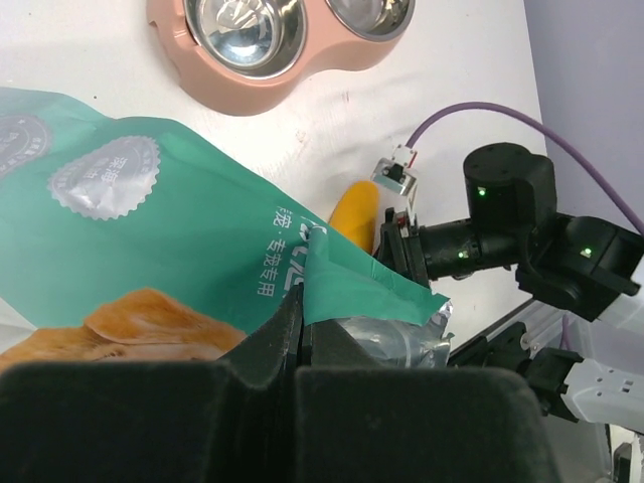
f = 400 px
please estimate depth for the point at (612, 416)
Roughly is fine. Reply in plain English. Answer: The depth is 17 inches.
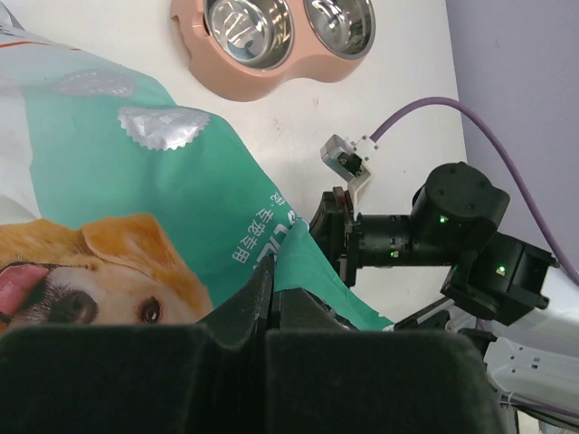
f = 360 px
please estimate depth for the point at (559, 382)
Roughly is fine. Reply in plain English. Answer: The depth is 17 inches.
